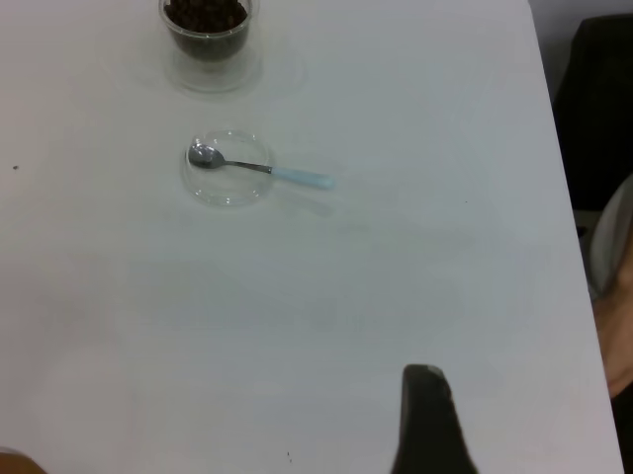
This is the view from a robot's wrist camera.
The spot at [42, 167] closer than the spot at [313, 34]? (yes/no)
=> yes
Please compute the straight-line distance between the spot at [435, 197] and the spot at [88, 155]. (in millimeters) Leave out the unit.
=> 323
In the actual world, the spot at [57, 360] is how far from the spot at [368, 79] (millimeters)? Leave out the unit.
=> 403
Which is farther away in this picture, the spot at [40, 44] or the spot at [57, 360]?
=> spot at [40, 44]
How far off is the spot at [42, 167] from the spot at [40, 44] (millimeters)? Leave out the unit.
=> 157
What's the range from the camera to the spot at [435, 197] (millimeters)? Leave out the unit.
=> 566
Is the spot at [88, 155] nearer than 240 mm to the camera or not? (yes/no)
=> no
Where along the depth axis is the spot at [368, 79], counting from the camera (millimeters)? Leave out the unit.
=> 635
